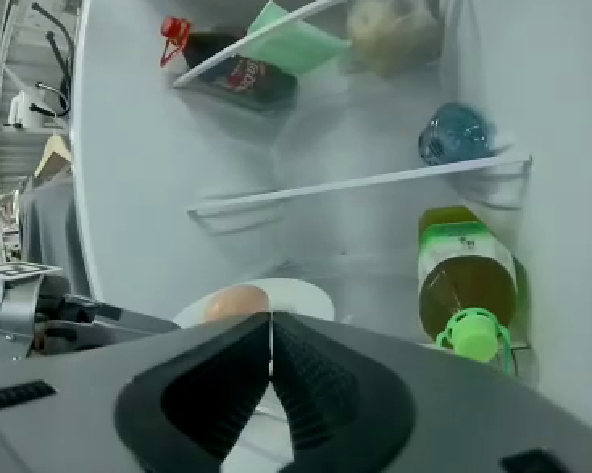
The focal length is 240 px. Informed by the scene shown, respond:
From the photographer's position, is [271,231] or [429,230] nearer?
[429,230]

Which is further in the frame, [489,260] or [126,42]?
[126,42]

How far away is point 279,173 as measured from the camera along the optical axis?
22.30 inches

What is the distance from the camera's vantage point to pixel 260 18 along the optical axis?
21.7 centimetres

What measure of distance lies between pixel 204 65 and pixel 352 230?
1.366ft

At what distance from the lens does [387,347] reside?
81 millimetres

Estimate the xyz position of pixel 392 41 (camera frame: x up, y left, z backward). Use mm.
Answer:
(279, -150, -281)

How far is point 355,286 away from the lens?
51.6 cm

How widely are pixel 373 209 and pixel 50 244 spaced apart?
31.23 inches

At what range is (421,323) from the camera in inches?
8.42

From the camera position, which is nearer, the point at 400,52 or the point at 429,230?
the point at 429,230

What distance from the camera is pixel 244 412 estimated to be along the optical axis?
0.316 feet

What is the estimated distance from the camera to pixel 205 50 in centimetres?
27.0

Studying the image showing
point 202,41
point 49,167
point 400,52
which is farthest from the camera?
point 49,167

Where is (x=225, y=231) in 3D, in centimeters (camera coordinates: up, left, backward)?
(0.7, 12.3, -41.4)

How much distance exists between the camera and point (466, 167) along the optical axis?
0.18 m

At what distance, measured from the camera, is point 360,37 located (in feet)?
0.94

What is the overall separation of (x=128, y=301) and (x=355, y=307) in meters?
0.39

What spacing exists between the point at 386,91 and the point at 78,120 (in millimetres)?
519

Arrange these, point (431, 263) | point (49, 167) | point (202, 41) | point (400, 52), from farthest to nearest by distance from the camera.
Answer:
point (49, 167), point (400, 52), point (202, 41), point (431, 263)

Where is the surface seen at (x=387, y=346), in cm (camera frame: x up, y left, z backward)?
(-3.9, -3.2, -8.2)

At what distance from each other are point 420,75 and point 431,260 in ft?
1.30

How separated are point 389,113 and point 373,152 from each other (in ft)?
0.28
